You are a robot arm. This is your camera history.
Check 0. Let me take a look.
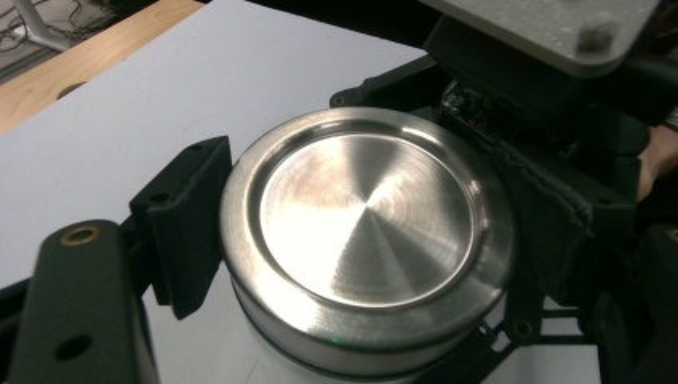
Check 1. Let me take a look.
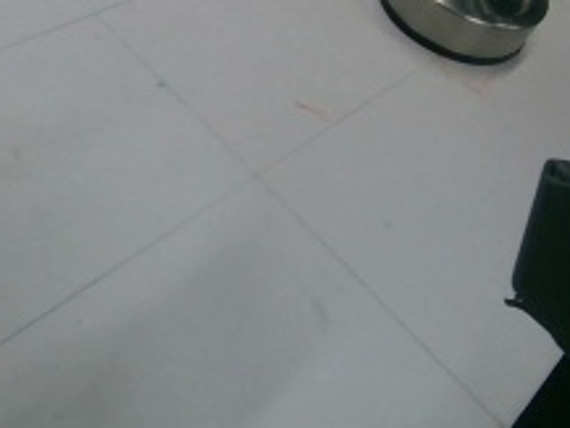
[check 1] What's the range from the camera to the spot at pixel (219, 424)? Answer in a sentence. Seen from the camera, the spot at pixel (219, 424) lies at a depth of 15 centimeters.
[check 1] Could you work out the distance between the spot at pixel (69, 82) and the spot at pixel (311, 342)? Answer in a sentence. In the real scene, the spot at pixel (69, 82) and the spot at pixel (311, 342) are separated by 12 centimeters, point to point.
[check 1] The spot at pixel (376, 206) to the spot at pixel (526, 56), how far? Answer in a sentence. The 3D distance between the spot at pixel (376, 206) and the spot at pixel (526, 56) comes to 13 centimeters.
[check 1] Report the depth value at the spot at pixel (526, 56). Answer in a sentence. From the look of it, the spot at pixel (526, 56) is 29 centimeters from the camera.
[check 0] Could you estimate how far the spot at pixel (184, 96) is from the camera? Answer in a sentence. The distance from the camera to the spot at pixel (184, 96) is 36 centimeters.
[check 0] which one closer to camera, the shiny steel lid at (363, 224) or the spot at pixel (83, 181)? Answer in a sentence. Out of the shiny steel lid at (363, 224) and the spot at pixel (83, 181), closest to the camera is the shiny steel lid at (363, 224).
